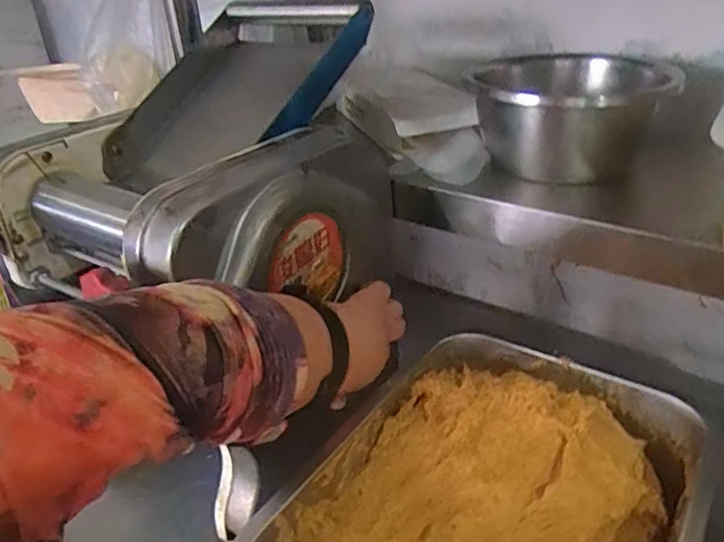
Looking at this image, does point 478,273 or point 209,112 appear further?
point 478,273

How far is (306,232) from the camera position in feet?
1.52

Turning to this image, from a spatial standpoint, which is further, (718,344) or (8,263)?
(718,344)

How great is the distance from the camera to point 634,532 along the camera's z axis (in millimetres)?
465

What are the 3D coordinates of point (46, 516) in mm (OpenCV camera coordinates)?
(-120, 94, 227)

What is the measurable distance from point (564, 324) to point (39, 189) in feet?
2.31

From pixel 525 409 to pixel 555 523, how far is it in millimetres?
99

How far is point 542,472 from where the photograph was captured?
1.562ft

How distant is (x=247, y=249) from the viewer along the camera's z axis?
42.6 cm

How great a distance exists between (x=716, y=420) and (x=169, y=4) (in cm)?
85.9

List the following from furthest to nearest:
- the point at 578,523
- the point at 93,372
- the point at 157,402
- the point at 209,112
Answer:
1. the point at 209,112
2. the point at 578,523
3. the point at 157,402
4. the point at 93,372

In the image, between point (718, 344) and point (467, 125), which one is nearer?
point (467, 125)

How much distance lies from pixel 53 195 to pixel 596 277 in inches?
25.69

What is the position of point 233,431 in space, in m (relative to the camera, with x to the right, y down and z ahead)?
(-0.069, 0.087, 0.321)

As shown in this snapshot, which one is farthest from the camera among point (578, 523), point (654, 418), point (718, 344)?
point (718, 344)

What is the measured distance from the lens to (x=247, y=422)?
0.32 metres

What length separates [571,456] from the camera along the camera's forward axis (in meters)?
0.48

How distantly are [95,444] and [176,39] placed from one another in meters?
0.70

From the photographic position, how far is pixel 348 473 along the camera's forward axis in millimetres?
498

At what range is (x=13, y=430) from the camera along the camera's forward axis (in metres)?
0.21

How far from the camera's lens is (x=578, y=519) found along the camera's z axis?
446mm

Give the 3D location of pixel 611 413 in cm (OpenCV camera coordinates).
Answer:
(22.5, 12.8, 53.4)

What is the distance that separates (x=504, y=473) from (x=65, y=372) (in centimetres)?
36.4
